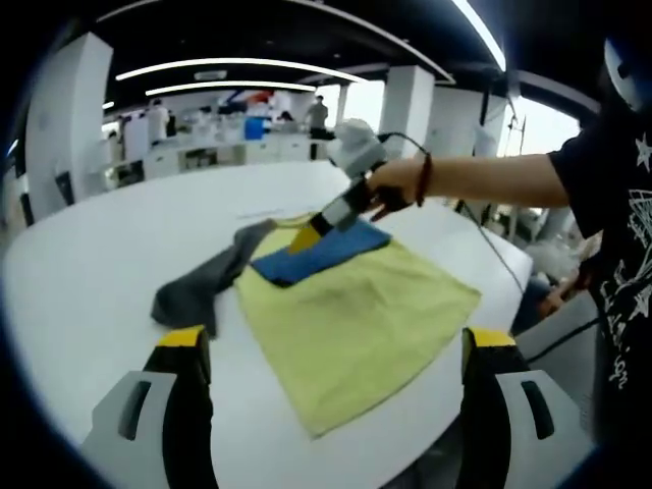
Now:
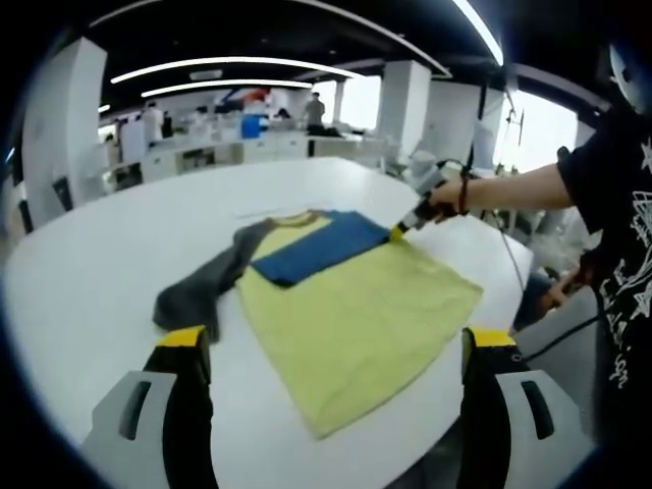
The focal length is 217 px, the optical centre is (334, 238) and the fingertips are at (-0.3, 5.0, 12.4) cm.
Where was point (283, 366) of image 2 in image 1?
[280, 364]
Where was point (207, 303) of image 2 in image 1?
[205, 300]
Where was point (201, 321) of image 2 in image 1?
[200, 320]
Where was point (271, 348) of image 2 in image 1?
[268, 347]
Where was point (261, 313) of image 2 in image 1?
[259, 312]
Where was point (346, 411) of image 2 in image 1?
[344, 409]
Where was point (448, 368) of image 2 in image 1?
[445, 371]
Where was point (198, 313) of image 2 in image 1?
[197, 311]
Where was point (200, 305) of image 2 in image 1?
[199, 302]
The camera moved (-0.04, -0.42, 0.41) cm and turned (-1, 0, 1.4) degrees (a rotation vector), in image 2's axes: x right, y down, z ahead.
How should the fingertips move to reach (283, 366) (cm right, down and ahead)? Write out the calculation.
Same point in image 1: (280, 364)
Lens distortion: too large to triangulate
Depth by eye ≈ 21.0 cm
Right of the camera ≈ -5.7 cm
Down from the camera ≈ 14.4 cm
From the fingertips = (right, down, depth) − fingertips = (-5.7, 14.4, 21.0) − (-0.3, 5.0, 12.4) = (-5.4, 9.4, 8.6) cm
Between the fingers? no
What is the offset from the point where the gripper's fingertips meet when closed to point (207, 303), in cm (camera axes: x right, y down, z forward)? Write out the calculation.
Same point in image 1: (205, 300)
Lens distortion: too large to triangulate
Depth by eye ≈ 26.3 cm
Right of the camera ≈ -18.2 cm
Down from the camera ≈ 9.2 cm
From the fingertips = (right, down, depth) − fingertips = (-18.2, 9.2, 26.3) − (-0.3, 5.0, 12.4) = (-17.9, 4.2, 13.9) cm
Between the fingers? no
